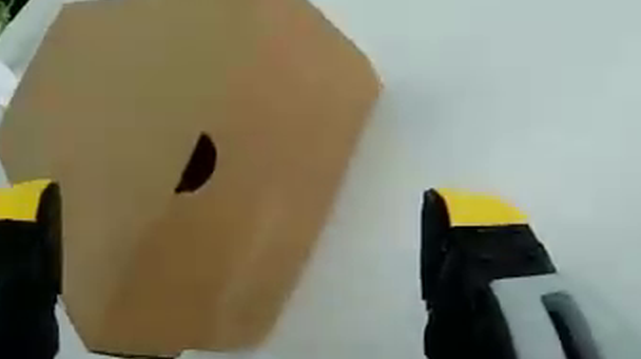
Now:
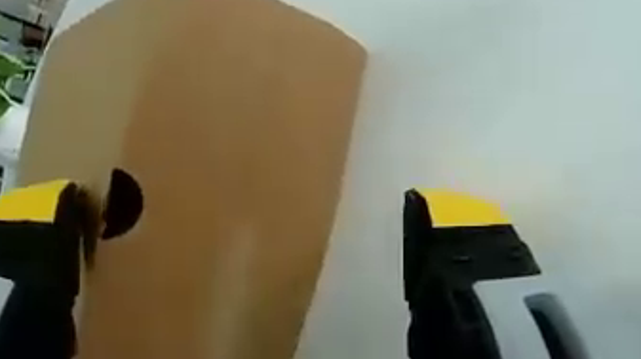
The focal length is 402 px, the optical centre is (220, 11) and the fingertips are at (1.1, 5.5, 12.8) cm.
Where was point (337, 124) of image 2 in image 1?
[351, 137]
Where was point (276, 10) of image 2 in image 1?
[329, 35]
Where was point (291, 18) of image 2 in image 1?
[341, 43]
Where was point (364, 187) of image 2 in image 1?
[361, 195]
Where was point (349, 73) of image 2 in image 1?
[366, 97]
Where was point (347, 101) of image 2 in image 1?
[361, 120]
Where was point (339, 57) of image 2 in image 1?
[363, 84]
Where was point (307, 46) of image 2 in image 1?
[344, 68]
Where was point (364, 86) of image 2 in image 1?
[374, 112]
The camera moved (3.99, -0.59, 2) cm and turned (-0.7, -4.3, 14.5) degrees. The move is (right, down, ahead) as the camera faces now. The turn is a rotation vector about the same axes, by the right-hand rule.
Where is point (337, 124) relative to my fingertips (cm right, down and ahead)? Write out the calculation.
In image 1: (351, 137)
Lens distortion: too large to triangulate
Depth ≈ 14.4 cm
Right of the camera ≈ 4.5 cm
Down from the camera ≈ 4.3 cm
Offset = (right, down, depth) - fingertips = (4.5, 4.3, 14.4) - (1.1, 5.5, 12.8) = (3.4, -1.2, 1.6) cm
Between the fingers? no
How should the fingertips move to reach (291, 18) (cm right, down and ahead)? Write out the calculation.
In image 1: (341, 43)
Lens distortion: small
With the camera's turn undone = (341, 43) rotated by (0.7, 4.3, -14.5) degrees = (378, 3)
Shift in x = 378 - 291 = 87 px
Pixels from centre = 378 - 220 = 158 px
Depth = (focal length · move right - pixels from centre · move ahead) / shift = (402 · 3.99 - 158 · 2) / 87 = (1603.98 - 316) / 87 = 1287.98 / 87 = 14.8 cm
Right of the camera = (x - centre x) · depth / focal length = (291 - 220) · 14.8 / 402 = 2.6 cm
Down from the camera = (y - centre y) · depth / focal length = (18 - 11) · 14.8 / 402 = 0.3 cm
Offset = (right, down, depth) - fingertips = (2.6, 0.3, 14.8) - (1.1, 5.5, 12.8) = (1.5, -5.2, 2.0) cm
Between the fingers? no
